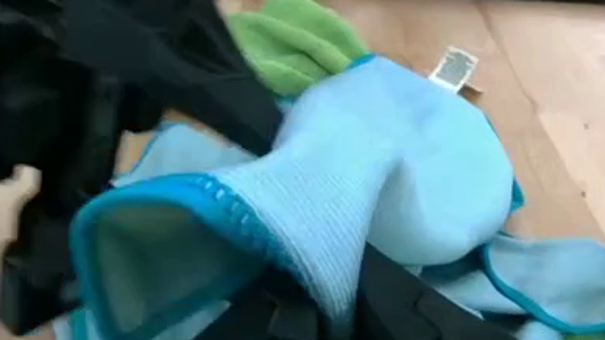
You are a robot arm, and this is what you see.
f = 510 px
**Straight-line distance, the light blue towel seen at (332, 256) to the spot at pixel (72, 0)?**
106 millimeters

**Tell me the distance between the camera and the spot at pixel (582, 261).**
290 millimeters

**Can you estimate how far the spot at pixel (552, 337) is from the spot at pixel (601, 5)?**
480 millimeters

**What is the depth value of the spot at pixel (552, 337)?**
257 millimeters

